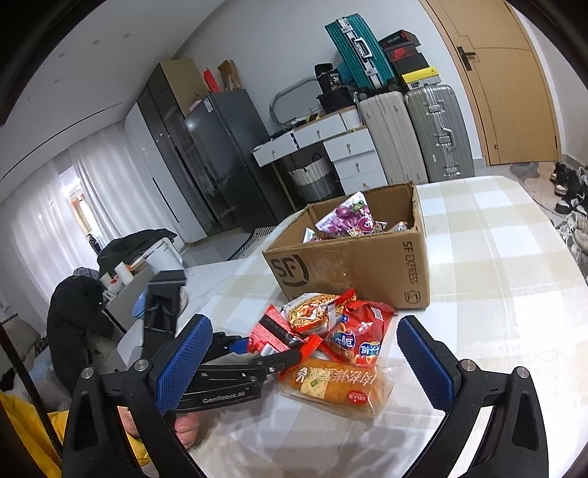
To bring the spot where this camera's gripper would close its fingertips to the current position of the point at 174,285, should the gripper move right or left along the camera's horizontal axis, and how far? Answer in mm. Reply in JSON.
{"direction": "left", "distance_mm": 107}

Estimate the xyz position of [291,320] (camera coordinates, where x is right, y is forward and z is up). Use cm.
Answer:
(-1.4, 23.0, -6.8)

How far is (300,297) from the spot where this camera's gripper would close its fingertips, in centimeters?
13.8

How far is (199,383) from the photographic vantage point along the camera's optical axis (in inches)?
5.34

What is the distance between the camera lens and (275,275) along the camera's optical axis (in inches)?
12.10

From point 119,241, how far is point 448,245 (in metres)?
2.190

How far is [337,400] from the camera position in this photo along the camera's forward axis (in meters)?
0.162

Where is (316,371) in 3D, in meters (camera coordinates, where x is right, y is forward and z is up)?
(0.011, 0.190, -0.108)

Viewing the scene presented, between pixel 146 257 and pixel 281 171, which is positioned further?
pixel 281 171

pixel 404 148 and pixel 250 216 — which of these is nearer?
pixel 404 148

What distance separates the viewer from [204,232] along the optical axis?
2.932m

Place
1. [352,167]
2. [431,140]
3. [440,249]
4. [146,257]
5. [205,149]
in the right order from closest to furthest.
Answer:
[440,249] < [146,257] < [431,140] < [352,167] < [205,149]

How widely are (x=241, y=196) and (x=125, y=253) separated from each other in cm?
122.6

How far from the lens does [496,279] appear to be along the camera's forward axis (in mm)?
203

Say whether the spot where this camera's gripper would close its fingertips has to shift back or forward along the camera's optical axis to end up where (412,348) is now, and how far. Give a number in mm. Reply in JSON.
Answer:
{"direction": "back", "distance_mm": 41}

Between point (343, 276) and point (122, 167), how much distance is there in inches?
148.09

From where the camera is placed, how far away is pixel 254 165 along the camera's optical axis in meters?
1.871

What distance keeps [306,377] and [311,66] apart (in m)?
2.163

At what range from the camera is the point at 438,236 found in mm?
323

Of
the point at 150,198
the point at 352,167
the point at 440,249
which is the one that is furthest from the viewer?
the point at 150,198

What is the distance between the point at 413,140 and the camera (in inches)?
47.29

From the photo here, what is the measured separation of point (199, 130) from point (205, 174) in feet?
1.748

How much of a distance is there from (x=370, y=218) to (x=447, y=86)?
1350mm

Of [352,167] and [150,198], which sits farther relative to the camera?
[150,198]

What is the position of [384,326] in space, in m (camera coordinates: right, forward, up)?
(0.085, 0.221, -0.075)

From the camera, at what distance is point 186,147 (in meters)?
2.045

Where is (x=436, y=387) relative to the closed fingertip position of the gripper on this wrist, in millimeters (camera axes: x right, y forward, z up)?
(48, -66, -13)
